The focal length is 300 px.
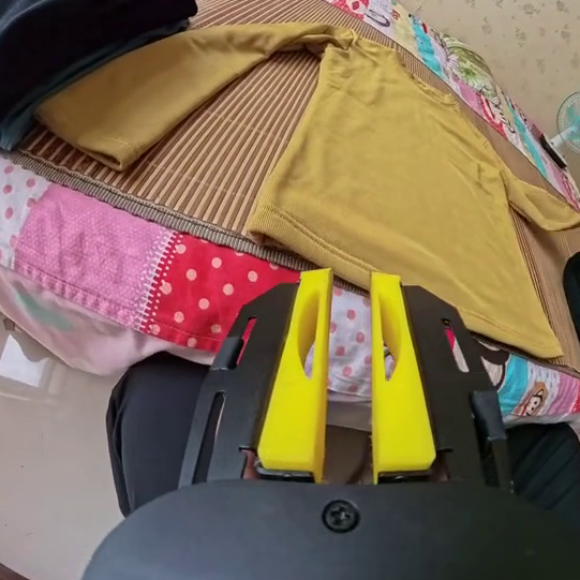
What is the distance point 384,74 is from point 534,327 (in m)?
0.536

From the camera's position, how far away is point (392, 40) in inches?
26.21

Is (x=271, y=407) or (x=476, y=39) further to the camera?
(x=476, y=39)

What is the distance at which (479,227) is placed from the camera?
39.7 cm

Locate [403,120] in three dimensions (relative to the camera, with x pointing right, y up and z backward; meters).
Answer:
(0.177, 0.282, -0.427)

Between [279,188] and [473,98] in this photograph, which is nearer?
[279,188]

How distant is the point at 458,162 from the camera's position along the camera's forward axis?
45.9cm

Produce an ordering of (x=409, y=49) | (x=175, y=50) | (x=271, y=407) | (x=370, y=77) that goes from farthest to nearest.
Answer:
1. (x=409, y=49)
2. (x=370, y=77)
3. (x=175, y=50)
4. (x=271, y=407)

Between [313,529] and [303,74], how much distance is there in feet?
1.660

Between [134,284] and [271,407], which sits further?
[134,284]

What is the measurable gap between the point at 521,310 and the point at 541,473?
320 millimetres

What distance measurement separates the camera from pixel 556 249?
1.906 ft

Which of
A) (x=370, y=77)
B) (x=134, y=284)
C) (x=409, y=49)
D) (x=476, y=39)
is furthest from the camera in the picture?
(x=476, y=39)

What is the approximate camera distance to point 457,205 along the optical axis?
390 mm

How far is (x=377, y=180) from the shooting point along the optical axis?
32.9 centimetres

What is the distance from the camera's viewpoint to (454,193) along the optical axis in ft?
1.315

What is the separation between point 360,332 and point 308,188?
140 millimetres

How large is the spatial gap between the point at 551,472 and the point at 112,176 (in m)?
0.749

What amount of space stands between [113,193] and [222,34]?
283 millimetres

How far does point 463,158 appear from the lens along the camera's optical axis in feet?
1.572

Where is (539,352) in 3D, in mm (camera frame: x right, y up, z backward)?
(356, -96, -333)

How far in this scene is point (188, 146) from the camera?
10.47 inches

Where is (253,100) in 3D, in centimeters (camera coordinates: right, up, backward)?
(-5.4, 22.7, -32.7)
